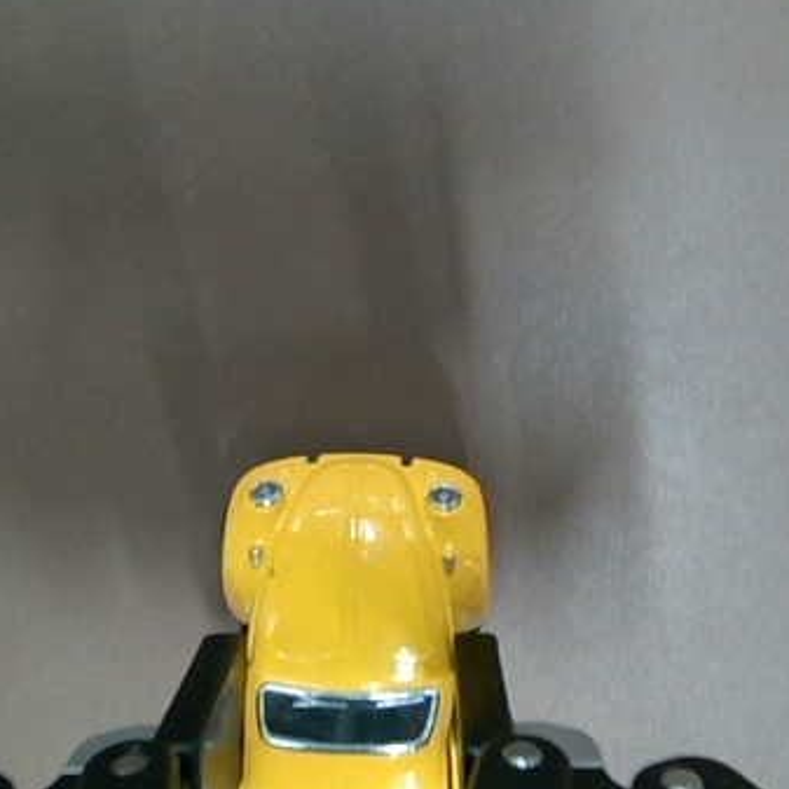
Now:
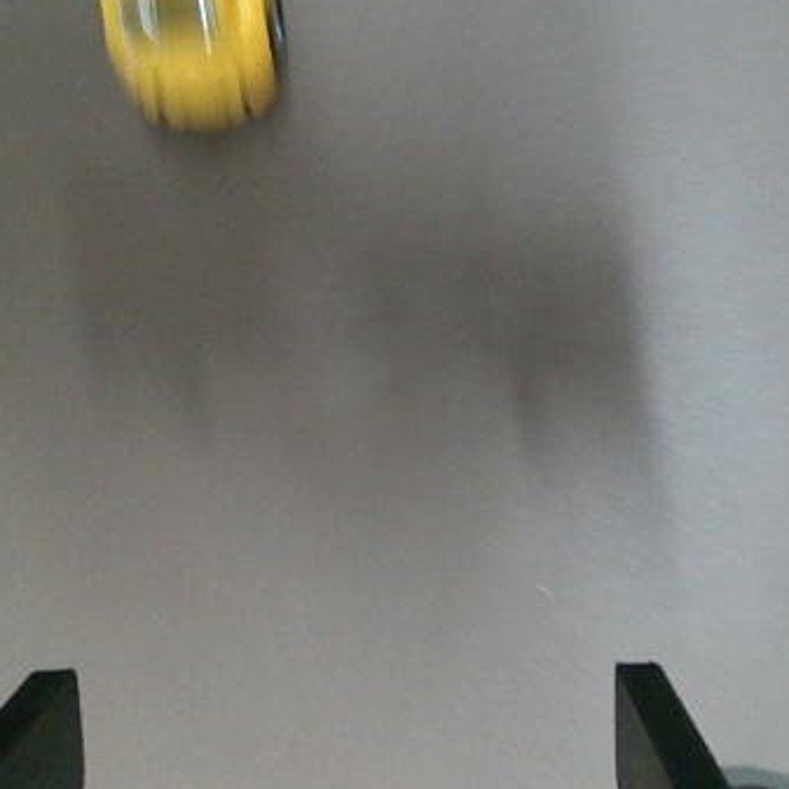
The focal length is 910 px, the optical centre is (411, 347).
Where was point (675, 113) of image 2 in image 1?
out of view
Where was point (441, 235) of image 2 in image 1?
out of view
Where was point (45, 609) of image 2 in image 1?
out of view
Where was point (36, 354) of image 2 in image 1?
out of view
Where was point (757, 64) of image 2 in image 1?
out of view
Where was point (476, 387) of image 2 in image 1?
out of view
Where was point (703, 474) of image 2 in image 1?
out of view
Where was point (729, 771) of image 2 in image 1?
on the gripper
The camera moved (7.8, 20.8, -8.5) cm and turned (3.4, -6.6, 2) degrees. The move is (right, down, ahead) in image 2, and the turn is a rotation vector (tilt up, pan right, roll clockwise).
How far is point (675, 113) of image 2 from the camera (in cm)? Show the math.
Same point in image 1: out of view, so can't triangulate
Depth: about 24.8 cm
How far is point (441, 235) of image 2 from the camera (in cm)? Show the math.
Same point in image 1: out of view, so can't triangulate
Depth: about 26.0 cm
